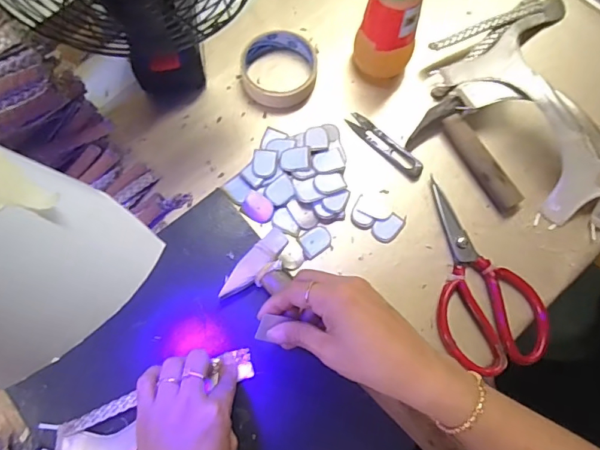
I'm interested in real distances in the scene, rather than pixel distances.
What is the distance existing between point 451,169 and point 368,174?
0.09m

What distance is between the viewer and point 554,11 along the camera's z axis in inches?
21.82

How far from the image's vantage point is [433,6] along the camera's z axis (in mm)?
571

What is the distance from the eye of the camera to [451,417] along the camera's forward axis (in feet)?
1.02

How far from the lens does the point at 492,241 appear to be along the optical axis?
1.577 ft

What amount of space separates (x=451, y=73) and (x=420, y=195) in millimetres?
142

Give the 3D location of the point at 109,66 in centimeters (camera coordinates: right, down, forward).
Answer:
(-22.8, -19.0, 53.9)

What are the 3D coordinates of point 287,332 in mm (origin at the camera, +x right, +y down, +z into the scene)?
(-10, 84, 360)

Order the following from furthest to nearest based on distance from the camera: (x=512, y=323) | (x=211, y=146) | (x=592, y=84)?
(x=592, y=84), (x=211, y=146), (x=512, y=323)

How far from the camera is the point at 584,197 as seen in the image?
1.559ft

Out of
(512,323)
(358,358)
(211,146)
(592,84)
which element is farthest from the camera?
(592,84)

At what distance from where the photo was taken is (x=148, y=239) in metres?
0.21

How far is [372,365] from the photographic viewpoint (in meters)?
0.31

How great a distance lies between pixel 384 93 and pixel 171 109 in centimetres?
24.4

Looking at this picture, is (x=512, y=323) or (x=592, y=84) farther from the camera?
(x=592, y=84)

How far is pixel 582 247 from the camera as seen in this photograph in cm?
47.9

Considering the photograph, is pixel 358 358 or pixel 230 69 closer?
pixel 358 358

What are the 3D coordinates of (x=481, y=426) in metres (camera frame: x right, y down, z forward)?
(0.118, 0.131, 0.307)

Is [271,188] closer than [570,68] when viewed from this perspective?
Yes

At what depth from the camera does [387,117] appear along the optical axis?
52.0cm

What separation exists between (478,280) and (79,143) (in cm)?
42.9

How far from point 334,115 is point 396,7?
126 millimetres

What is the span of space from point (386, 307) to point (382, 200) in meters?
0.18
